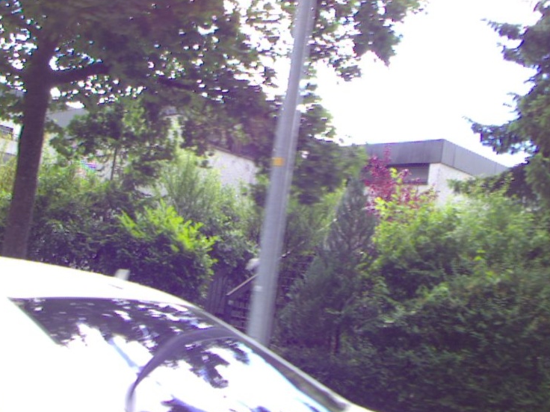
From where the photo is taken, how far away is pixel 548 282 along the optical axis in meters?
10.0

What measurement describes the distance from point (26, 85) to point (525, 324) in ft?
23.0

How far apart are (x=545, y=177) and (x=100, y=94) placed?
642 centimetres

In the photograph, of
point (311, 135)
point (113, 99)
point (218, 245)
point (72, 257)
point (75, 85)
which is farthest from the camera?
point (218, 245)

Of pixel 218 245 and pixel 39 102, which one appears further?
pixel 218 245

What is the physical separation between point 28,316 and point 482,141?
12.0 meters

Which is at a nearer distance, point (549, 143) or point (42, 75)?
point (42, 75)

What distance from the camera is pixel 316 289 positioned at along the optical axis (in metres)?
11.2

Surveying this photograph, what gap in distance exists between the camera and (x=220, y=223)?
15.5m

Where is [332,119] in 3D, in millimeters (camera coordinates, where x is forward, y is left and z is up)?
(6636, -488, 718)

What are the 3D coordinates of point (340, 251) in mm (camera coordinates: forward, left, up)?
(11810, -1007, -718)

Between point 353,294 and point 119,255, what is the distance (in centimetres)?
425

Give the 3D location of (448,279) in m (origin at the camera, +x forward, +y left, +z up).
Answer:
(10.76, -2.45, -1.03)

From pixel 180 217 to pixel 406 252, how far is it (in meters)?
4.88

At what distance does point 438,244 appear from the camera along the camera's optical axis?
1176cm

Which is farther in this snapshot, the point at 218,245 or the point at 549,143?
the point at 218,245

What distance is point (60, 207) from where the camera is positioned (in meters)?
13.6

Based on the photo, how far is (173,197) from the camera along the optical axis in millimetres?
14271

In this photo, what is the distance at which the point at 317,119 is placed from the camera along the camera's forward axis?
258 inches

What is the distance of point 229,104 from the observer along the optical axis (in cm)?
712

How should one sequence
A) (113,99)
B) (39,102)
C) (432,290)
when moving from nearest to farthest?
1. (39,102)
2. (113,99)
3. (432,290)

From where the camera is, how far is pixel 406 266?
11242 mm

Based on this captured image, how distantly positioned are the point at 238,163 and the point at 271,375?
1500cm
